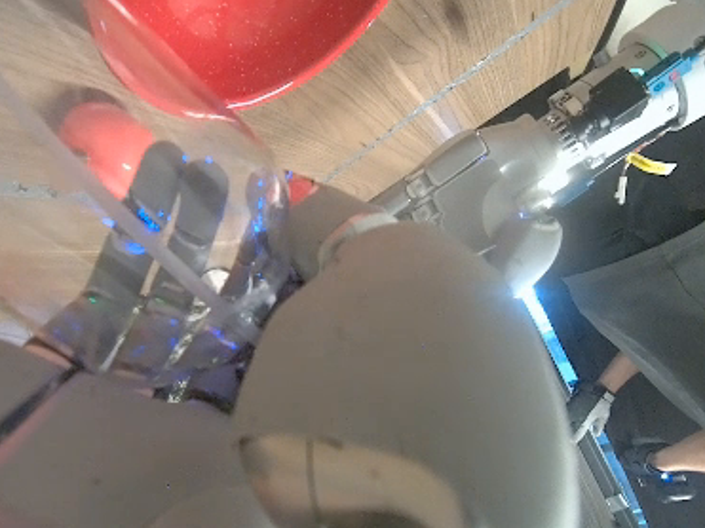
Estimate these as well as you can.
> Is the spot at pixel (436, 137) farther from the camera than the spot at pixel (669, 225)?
Nope.
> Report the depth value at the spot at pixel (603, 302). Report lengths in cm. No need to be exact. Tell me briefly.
Somewhere near 150 centimetres.
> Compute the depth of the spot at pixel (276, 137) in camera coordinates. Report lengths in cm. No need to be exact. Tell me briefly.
Its depth is about 44 centimetres.
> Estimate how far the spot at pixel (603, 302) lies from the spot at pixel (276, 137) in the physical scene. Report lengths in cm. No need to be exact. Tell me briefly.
Roughly 137 centimetres.
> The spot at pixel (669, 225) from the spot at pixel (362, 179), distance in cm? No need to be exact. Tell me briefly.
Best guess: 109 centimetres.
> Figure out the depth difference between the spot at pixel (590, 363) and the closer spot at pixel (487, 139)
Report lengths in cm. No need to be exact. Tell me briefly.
142 centimetres farther.
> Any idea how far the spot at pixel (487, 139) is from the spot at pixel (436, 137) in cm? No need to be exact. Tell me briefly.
Around 36 centimetres, point to point.
